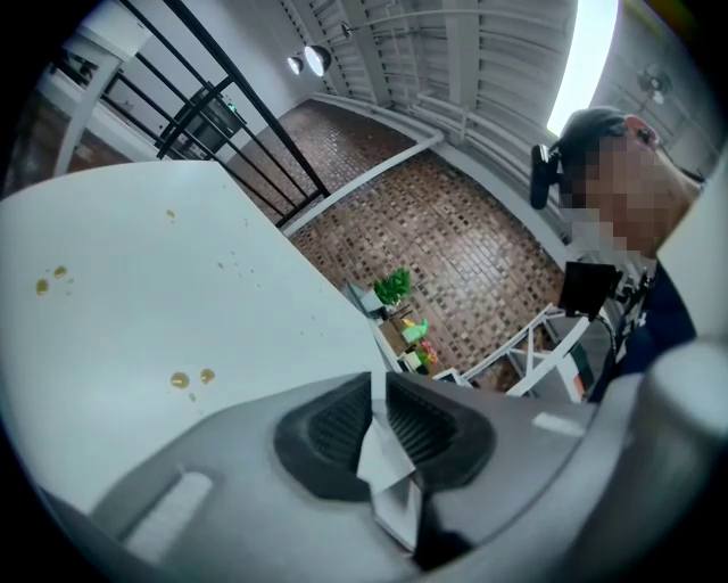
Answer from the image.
What's the distance between the point at column 453, row 226 and the point at column 230, row 288 in m? 1.70 m
What's the distance between the point at column 469, row 170 and the point at column 344, row 290 in m? 1.95 m
What's the distance between the point at column 315, row 367 and the point at column 486, row 248 in m? 1.63 m
